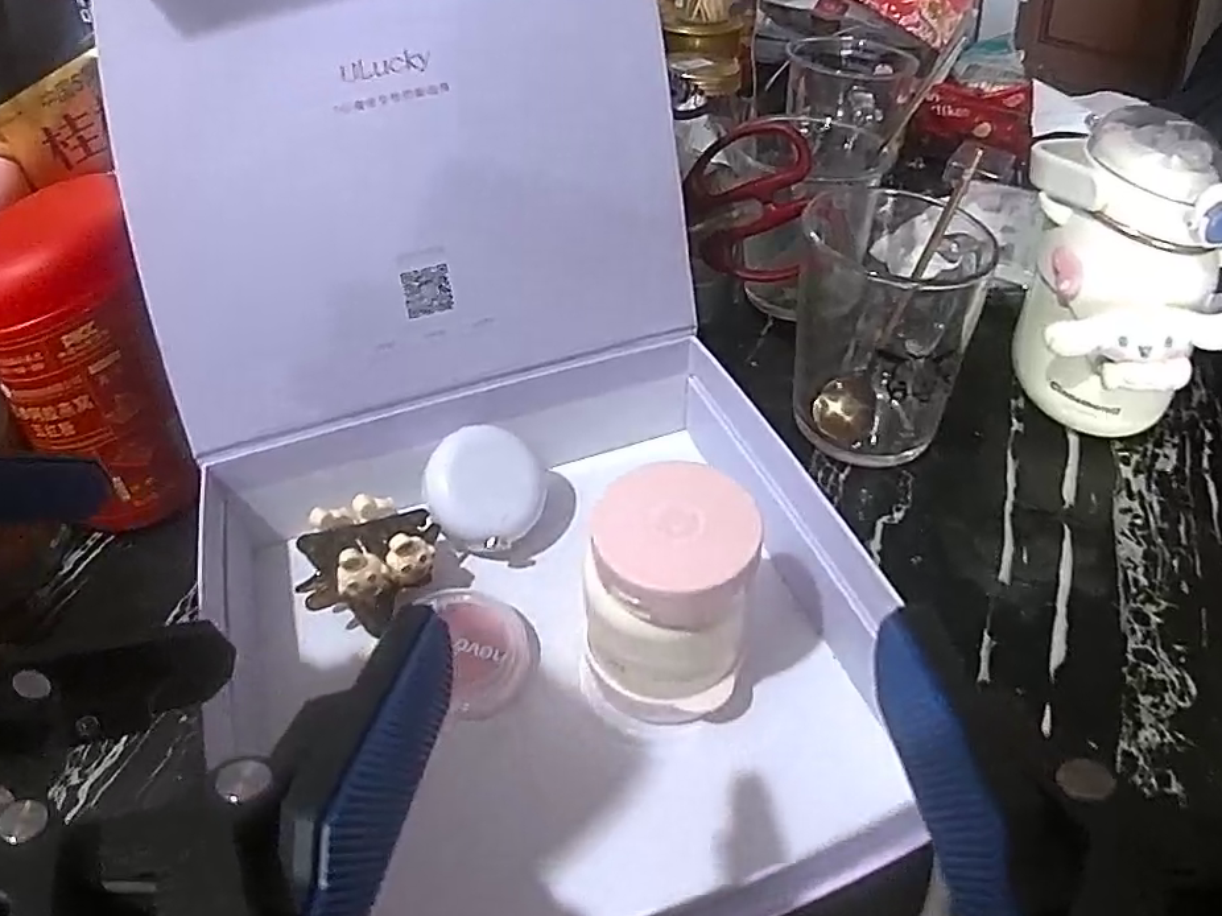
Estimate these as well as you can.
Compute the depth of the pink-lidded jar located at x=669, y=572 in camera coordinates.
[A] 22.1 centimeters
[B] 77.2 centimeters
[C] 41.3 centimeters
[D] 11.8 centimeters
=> A
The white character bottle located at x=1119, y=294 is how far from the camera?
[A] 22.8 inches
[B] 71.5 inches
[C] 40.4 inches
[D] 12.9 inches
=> D
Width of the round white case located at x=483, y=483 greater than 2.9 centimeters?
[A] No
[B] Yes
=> B
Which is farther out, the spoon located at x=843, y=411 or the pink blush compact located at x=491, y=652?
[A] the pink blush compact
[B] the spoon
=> B
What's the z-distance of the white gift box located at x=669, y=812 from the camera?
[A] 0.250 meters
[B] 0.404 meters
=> A
